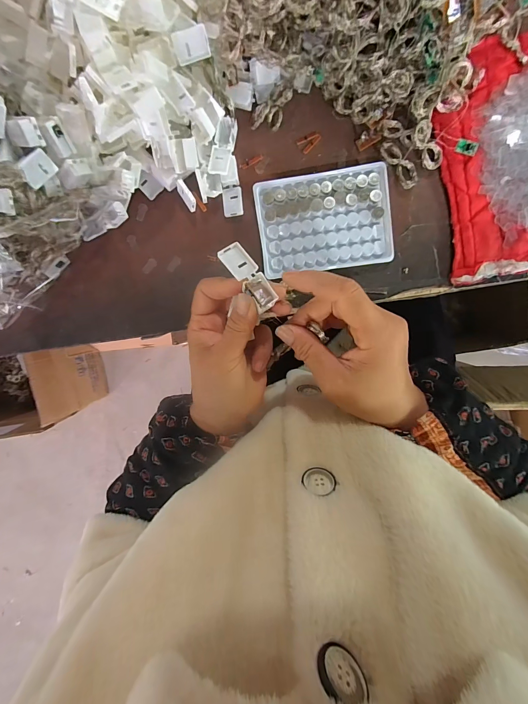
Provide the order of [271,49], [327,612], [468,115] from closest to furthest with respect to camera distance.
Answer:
1. [327,612]
2. [271,49]
3. [468,115]

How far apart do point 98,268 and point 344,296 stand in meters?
0.27

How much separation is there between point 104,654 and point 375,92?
0.44 meters

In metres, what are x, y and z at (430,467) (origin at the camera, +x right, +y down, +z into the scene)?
(0.117, 0.082, 0.219)

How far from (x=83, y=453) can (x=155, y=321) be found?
1.12 metres

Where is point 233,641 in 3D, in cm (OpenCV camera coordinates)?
(-1.7, 16.1, 17.2)

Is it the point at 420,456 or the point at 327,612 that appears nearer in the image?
the point at 327,612

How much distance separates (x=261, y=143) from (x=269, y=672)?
0.40 metres

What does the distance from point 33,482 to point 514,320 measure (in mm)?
1672

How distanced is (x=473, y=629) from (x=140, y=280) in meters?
0.36

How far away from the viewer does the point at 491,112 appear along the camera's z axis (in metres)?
0.29

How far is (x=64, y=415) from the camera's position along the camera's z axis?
876 millimetres

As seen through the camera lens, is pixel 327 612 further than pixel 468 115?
No

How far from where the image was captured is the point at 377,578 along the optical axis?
6.94 inches

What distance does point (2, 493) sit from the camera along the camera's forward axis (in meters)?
1.21

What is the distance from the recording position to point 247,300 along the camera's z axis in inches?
9.03

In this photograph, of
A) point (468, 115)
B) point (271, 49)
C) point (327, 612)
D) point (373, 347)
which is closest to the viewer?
point (327, 612)

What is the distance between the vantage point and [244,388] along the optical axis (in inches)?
10.35

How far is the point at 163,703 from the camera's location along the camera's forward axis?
0.408 feet

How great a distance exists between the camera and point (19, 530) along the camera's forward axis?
1229 mm

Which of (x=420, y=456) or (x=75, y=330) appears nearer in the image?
(x=420, y=456)

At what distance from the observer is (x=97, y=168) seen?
0.29 meters

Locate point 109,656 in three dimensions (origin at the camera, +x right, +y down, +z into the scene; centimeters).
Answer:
(-8.3, 16.4, 16.6)
